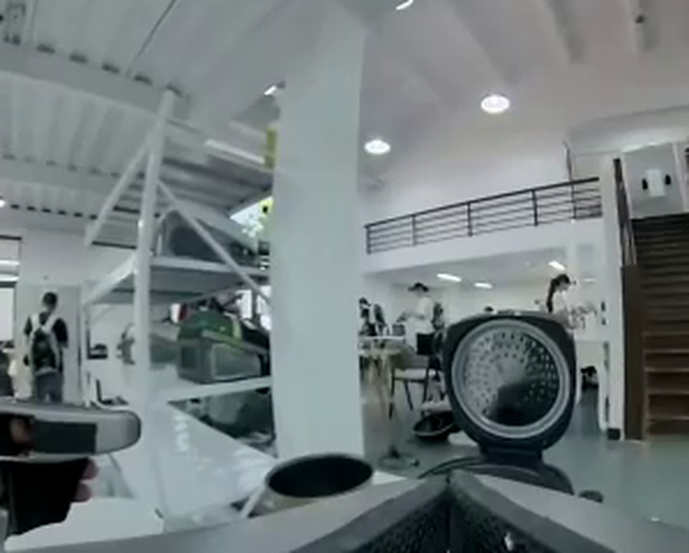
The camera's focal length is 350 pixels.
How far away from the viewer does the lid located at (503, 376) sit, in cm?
57.6 cm

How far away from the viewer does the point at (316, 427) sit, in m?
1.171 m

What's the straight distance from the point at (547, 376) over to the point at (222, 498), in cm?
127.5 cm

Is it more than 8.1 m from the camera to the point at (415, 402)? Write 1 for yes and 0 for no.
0

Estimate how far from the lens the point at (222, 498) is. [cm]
120.6 cm

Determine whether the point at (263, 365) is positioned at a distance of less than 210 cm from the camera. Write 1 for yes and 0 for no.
1

